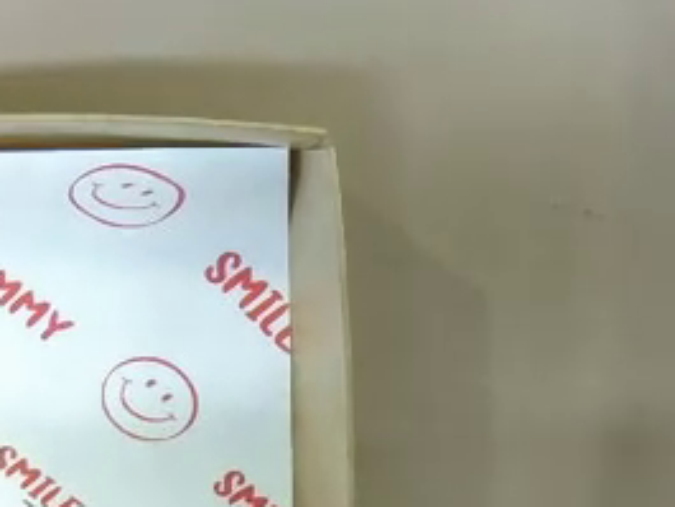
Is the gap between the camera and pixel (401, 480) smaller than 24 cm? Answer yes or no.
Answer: yes
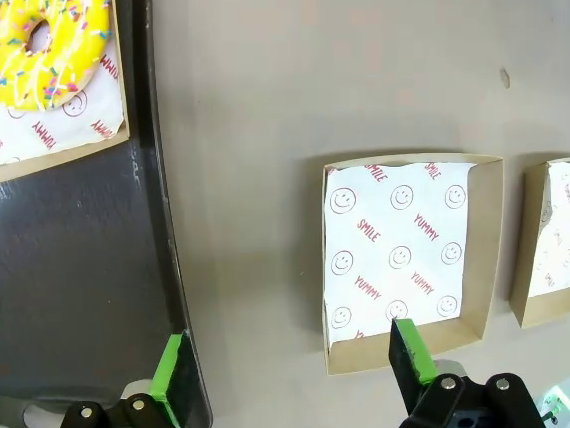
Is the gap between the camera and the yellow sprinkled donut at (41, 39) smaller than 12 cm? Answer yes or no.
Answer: no
